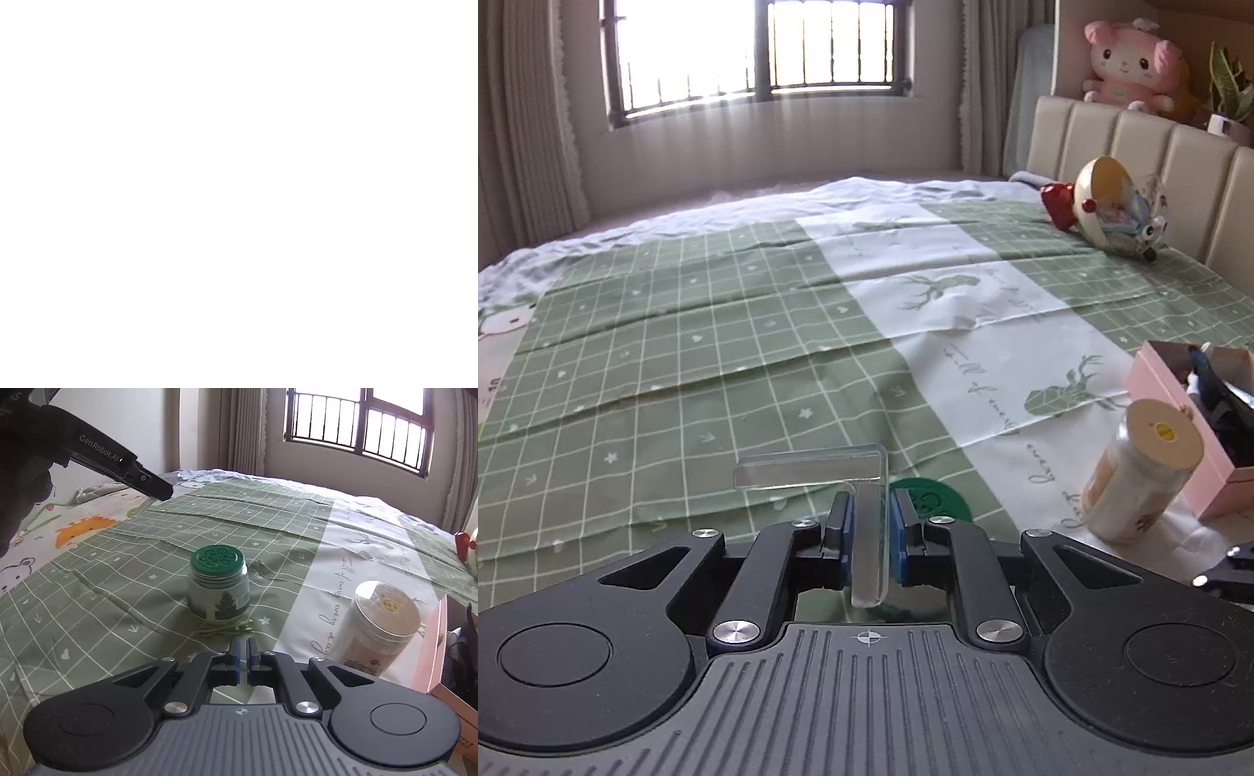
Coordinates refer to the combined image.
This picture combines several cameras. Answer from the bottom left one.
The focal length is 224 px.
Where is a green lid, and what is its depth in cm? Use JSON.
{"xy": [218, 559], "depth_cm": 26.8}
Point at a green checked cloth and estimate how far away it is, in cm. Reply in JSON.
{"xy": [119, 579], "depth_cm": 34.1}
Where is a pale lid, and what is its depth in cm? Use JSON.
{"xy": [379, 623], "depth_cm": 16.0}
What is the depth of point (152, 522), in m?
0.56
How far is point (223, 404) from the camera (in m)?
1.65
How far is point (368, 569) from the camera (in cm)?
41.3
